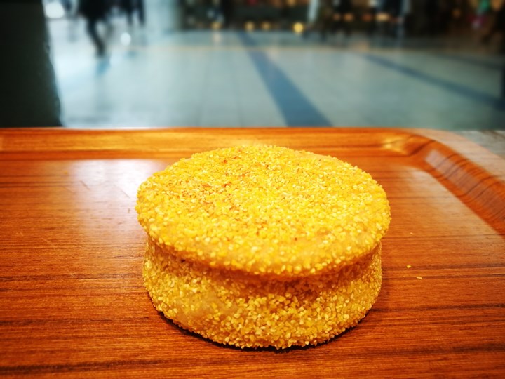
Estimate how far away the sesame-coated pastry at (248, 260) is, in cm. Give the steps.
Edges: (137, 220), (390, 220)
Physical size ≈ 9.7 cm
Size in pixels = 390 - 137 = 253 px
Focal length ≈ 390 px
Depth = focal length × physical size / size in pixels = 390 × 9.7 / 253 = 15.0 cm
